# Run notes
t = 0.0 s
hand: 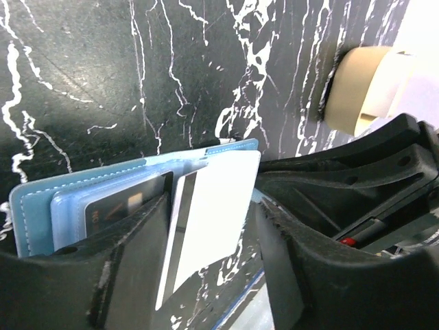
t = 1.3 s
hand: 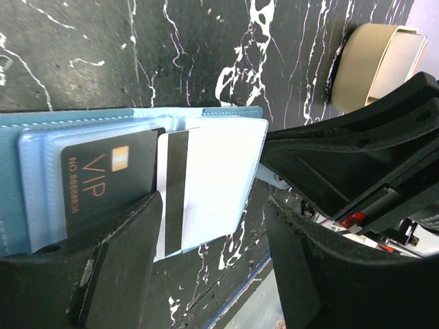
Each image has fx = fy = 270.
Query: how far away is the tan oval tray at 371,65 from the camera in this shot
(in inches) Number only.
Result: 10.8
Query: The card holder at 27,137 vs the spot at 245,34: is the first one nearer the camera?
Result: yes
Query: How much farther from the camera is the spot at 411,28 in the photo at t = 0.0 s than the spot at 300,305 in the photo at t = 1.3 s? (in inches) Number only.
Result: 17.1
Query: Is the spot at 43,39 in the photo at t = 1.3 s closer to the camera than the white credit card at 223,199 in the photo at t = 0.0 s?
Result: yes
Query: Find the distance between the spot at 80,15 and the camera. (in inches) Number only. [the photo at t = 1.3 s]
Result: 3.7
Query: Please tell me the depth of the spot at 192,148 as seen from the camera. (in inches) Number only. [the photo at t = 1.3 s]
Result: 5.9
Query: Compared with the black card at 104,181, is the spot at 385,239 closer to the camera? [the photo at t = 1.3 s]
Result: no
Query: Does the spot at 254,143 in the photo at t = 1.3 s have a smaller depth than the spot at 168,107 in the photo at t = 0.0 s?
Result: no
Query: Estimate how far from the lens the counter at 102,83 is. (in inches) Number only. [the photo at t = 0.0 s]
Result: 4.1
